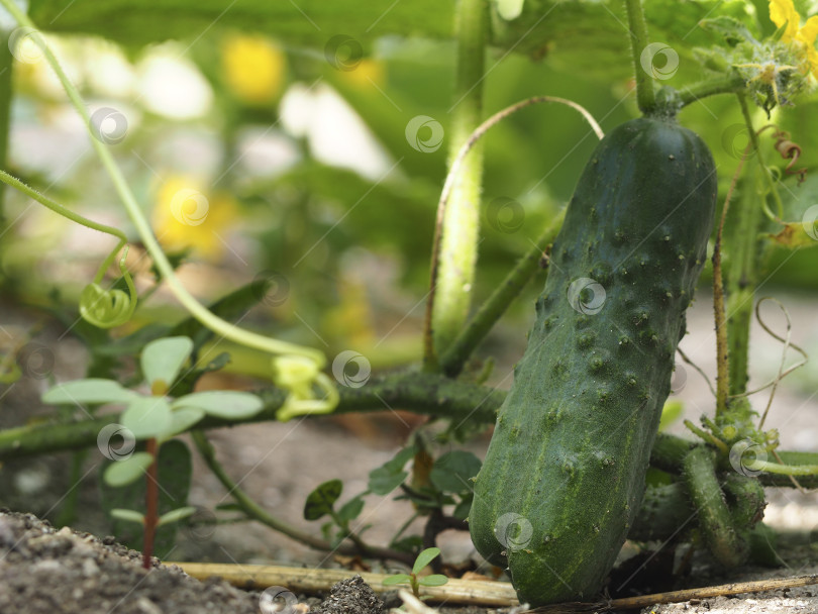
Estimate how far from the lens the cucumber plant stem @ column 499, row 300 is. (in centimeters) Format: JSON
Answer: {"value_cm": 32.7}
what length is the unripe small cucumber @ column 595, row 365
(in centimeters) Format: JSON
Answer: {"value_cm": 10.8}
The unripe small cucumber @ column 595, row 365 is how far from the camera, in centimeters? Format: JSON
Answer: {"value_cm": 27.2}
